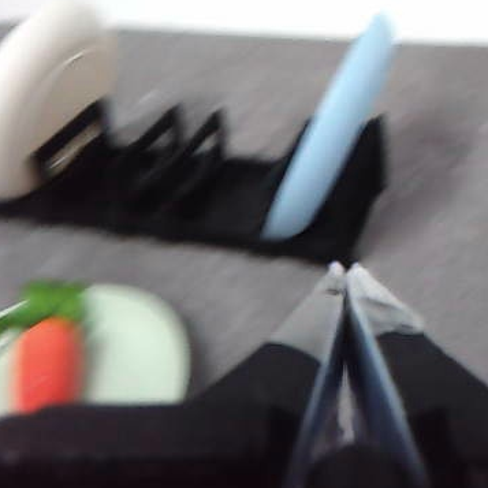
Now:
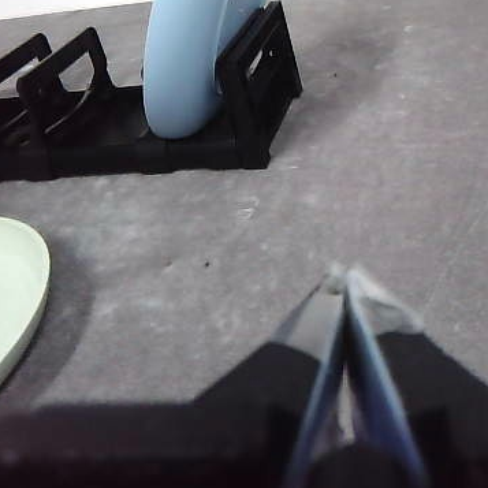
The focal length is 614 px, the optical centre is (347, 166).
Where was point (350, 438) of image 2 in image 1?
on the gripper
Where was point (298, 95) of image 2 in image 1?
[382, 190]
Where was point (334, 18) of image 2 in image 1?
[419, 98]
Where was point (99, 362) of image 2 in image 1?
hidden
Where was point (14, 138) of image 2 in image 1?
[145, 200]
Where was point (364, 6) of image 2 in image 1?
[448, 87]
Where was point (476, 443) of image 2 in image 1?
on the gripper
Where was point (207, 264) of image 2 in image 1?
hidden
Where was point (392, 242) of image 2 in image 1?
hidden
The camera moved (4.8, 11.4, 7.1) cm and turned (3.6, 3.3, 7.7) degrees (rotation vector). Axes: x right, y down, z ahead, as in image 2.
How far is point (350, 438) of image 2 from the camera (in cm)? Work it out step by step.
In image 1: it moves with the camera, so can't triangulate
Depth by eye ≈ 22.7 cm
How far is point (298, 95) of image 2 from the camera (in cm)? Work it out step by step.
In image 1: (382, 190)
Lens distortion: small
Corrected for the turn = (382, 190) rotated by (-3.6, -3.3, -7.7) degrees = (352, 226)
Shift in y = 226 − 95 = 131 px
Pixels from centre = 226 − 166 = 60 px
Depth = (focal length × move down − pixels from centre × move ahead) / shift = (614 × 11.4 − 60 × 7.1) / 131 = (6999.6 − 426) / 131 = 6573.6 / 131 = 50.2 cm
